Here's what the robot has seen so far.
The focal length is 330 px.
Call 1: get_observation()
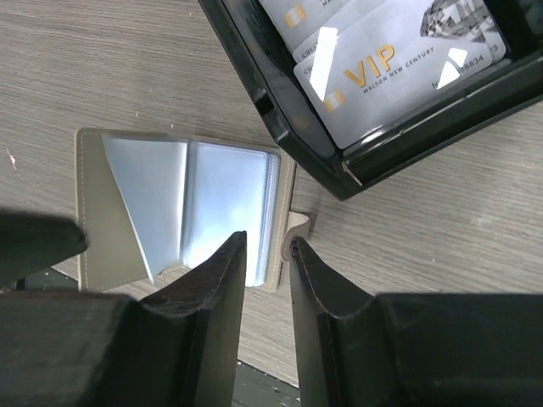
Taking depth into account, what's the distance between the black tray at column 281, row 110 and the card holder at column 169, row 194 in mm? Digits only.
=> 131
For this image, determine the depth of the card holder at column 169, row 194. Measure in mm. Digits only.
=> 237
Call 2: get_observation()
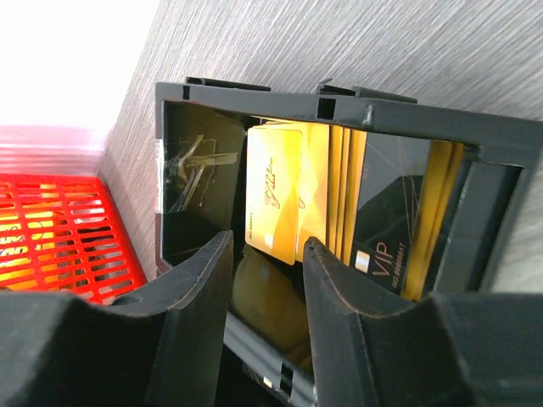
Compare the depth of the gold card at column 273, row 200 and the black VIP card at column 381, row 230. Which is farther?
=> gold card
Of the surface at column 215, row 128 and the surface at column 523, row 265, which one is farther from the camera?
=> surface at column 215, row 128
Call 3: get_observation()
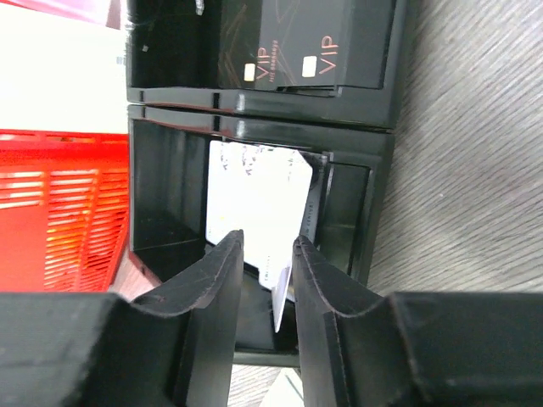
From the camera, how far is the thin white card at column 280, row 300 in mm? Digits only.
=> 179
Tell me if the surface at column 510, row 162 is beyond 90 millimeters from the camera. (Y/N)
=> Y
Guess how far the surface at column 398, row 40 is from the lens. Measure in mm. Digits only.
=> 127
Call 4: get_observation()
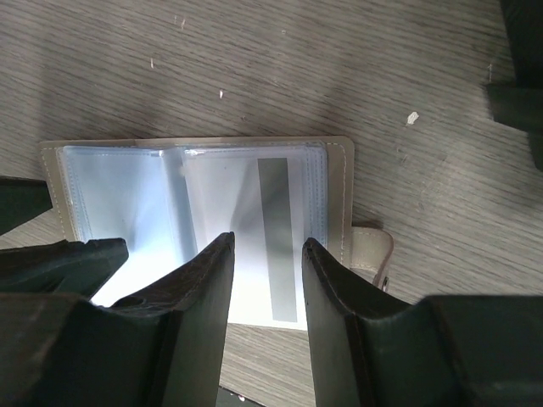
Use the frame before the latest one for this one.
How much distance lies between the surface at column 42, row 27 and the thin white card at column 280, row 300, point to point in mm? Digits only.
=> 219
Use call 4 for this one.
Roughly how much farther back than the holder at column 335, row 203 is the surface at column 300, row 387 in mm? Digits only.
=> 49
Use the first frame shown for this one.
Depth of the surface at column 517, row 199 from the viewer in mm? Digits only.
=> 179
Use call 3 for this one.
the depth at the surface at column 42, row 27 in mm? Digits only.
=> 204
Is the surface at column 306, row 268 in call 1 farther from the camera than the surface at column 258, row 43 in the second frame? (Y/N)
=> N
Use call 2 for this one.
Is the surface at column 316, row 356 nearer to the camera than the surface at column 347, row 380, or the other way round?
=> surface at column 347, row 380
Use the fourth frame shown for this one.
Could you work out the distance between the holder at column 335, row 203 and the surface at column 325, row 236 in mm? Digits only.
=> 16
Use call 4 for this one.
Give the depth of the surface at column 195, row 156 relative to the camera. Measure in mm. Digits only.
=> 152
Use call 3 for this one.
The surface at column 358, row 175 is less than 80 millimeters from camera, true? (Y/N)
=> N
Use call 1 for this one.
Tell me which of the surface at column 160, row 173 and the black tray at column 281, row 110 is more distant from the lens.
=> surface at column 160, row 173
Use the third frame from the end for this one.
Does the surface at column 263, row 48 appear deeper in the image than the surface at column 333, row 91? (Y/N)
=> Y
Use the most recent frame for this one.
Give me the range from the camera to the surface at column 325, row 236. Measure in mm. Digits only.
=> 152
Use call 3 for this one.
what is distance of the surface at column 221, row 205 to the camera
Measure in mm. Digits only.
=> 262
